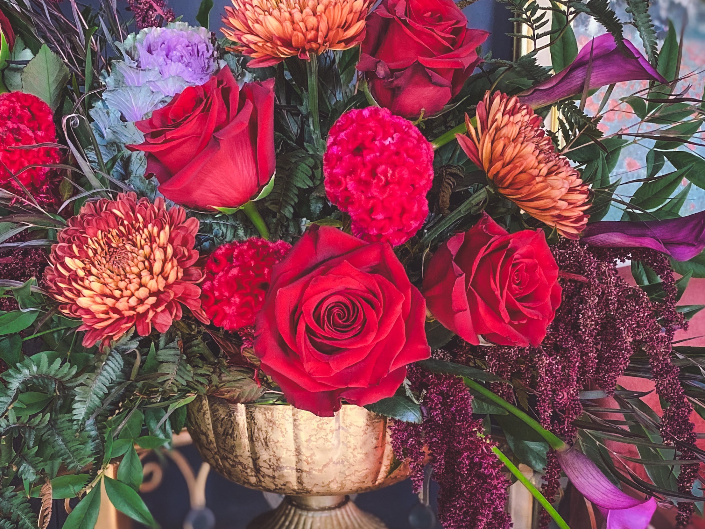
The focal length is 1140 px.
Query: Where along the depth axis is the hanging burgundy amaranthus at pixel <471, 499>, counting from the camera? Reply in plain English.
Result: The hanging burgundy amaranthus at pixel <471, 499> is at a depth of 751 mm.
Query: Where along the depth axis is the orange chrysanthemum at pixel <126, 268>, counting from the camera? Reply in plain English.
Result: The orange chrysanthemum at pixel <126, 268> is at a depth of 712 mm.
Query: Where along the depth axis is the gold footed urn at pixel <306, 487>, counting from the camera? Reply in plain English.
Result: The gold footed urn at pixel <306, 487> is at a depth of 866 mm.
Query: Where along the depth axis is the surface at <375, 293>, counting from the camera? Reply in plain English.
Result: The surface at <375, 293> is at a depth of 693 mm.
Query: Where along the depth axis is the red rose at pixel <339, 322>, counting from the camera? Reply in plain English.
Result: The red rose at pixel <339, 322> is at a depth of 690 mm.
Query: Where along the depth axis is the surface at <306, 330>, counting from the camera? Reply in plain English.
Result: The surface at <306, 330> is at a depth of 692 mm.
